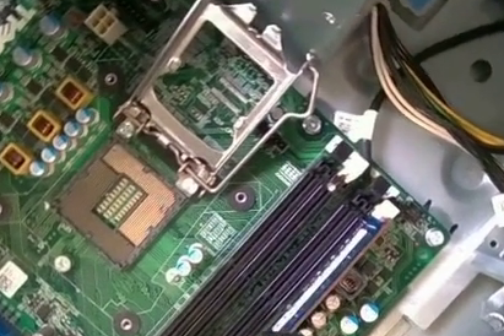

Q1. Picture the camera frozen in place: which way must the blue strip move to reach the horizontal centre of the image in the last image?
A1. Left.

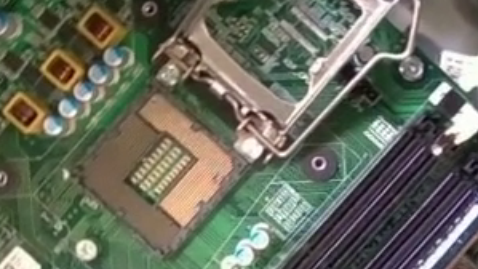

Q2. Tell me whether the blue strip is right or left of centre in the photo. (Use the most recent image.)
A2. Right.

